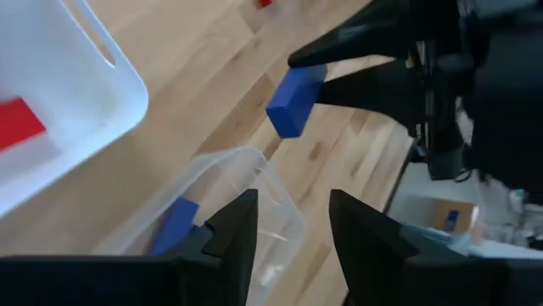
Which way does the red block at (21,126) slide in the picture if it's pulled toward the blue block at (289,107), right or left?
right
If the red block at (21,126) were packed so it is in the same image column as the blue block at (289,107), would that mean pushing it right?
yes
If someone blew on the white bin at (83,93) from the side facing the middle of the photo, which way would it drift in the image, right or left?
left
